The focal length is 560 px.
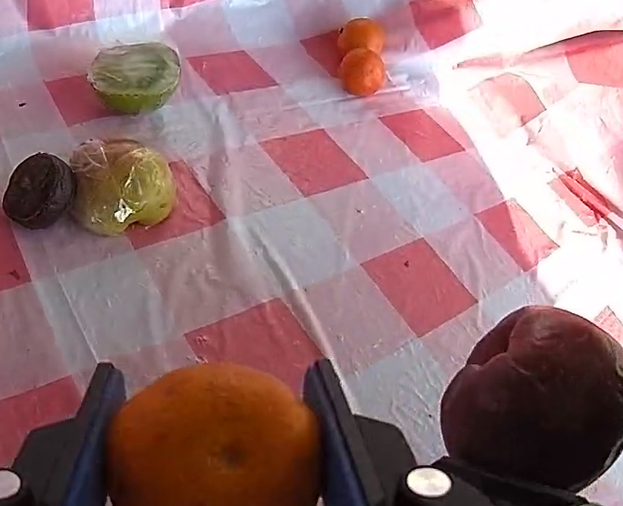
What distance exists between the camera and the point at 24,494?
70mm

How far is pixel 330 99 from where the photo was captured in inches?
16.97

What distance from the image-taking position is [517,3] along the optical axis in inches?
16.31

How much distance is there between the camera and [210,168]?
33.9 cm

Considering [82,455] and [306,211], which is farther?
[306,211]

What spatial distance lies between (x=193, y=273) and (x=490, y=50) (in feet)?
1.081

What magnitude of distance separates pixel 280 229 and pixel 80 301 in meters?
0.121

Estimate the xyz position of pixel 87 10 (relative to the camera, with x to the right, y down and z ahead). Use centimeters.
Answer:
(-16.8, -18.9, 38.0)

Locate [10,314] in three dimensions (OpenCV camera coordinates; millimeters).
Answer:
(-140, 30, 234)

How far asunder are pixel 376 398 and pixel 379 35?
0.318 m

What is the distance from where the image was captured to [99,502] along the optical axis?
0.086 meters

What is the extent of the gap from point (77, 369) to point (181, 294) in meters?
0.066

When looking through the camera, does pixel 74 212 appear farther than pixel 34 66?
No

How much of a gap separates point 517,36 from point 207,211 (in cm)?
30.5

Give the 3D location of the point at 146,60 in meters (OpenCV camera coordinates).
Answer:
(-0.104, -0.126, 0.339)

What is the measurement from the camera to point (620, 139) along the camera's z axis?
409 millimetres

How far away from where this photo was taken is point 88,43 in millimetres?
389

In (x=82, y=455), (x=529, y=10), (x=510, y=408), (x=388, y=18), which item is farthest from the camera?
(x=388, y=18)

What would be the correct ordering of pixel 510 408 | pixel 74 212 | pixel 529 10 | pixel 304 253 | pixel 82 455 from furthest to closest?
pixel 529 10 → pixel 304 253 → pixel 74 212 → pixel 510 408 → pixel 82 455

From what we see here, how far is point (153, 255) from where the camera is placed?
0.930ft

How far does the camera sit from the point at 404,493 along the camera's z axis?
8.0cm

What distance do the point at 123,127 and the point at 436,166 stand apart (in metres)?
0.228
